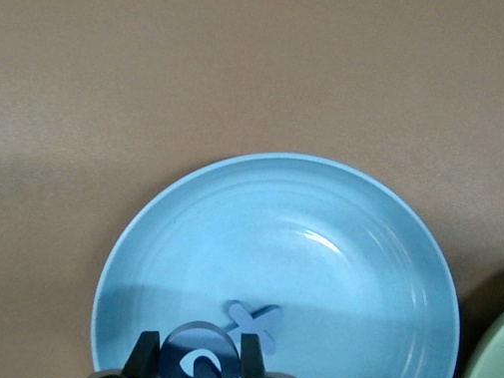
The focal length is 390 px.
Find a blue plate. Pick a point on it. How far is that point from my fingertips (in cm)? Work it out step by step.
Where the fingertips would meet: pixel (199, 365), depth ≈ 16.4 cm
Blue plate: pixel (296, 232), depth ≈ 22.2 cm
Ahead = object depth - fingertip depth = 22.2 - 16.4 = 5.8 cm
Right of the fingertips ≈ 5.2 cm
Down from the fingertips ≈ -5.5 cm
Total distance = √(ahead² + right² + down²) = √(5.8² + 5.2² + (-5.5)²) = 9.5 cm
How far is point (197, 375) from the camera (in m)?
0.14
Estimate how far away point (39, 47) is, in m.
0.22
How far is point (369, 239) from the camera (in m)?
0.22
